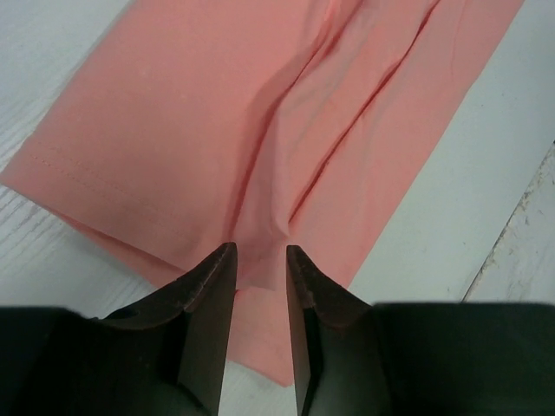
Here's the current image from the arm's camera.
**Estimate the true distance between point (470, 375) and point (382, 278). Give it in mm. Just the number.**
263

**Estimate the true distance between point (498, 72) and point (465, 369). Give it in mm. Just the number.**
385

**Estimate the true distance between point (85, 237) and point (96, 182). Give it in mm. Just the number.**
29

